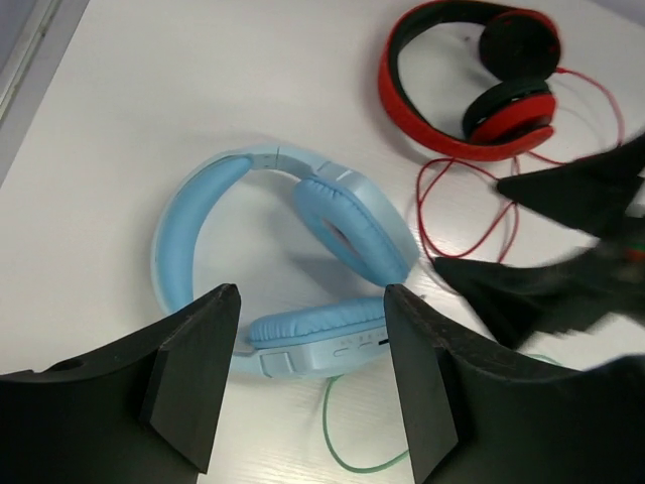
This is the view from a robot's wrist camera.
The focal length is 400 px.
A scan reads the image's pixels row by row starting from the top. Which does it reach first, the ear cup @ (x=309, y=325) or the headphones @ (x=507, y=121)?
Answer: the headphones
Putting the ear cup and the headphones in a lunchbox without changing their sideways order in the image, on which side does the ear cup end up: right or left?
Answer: left
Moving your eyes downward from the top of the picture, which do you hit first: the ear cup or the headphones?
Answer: the headphones
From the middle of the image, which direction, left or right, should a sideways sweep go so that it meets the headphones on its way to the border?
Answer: right
